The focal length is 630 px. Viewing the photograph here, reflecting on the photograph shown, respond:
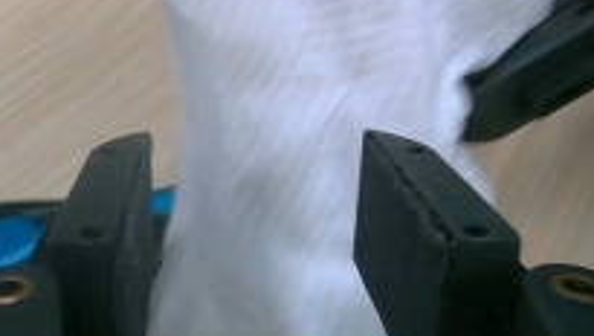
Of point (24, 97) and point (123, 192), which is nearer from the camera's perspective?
point (123, 192)

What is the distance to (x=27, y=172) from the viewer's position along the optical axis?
18.3cm

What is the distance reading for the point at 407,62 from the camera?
0.483ft

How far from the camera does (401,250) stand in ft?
0.289

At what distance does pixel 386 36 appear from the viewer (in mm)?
147

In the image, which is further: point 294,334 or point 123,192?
point 294,334

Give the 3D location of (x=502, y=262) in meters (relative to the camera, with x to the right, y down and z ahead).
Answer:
(0.023, 0.011, 0.076)

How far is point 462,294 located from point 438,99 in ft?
0.261

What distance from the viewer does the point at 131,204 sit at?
8.1cm

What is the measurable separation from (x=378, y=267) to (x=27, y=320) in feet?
0.171

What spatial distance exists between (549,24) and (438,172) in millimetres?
78

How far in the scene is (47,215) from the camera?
5.76 inches

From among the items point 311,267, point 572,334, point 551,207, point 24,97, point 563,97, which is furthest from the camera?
point 551,207

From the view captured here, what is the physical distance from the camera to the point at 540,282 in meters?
0.073

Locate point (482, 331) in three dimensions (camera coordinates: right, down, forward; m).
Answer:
(0.021, 0.019, 0.078)

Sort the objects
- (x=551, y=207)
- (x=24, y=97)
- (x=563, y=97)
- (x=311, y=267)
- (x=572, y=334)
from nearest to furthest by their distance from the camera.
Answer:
(x=572, y=334) < (x=311, y=267) < (x=563, y=97) < (x=24, y=97) < (x=551, y=207)

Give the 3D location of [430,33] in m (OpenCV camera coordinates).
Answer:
(0.030, -0.031, 0.149)

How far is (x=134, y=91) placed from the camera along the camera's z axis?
0.692 ft

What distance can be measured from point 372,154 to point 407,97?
0.052m

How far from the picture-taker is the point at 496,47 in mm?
153

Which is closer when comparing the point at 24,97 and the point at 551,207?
the point at 24,97

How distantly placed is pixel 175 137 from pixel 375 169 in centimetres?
12.1
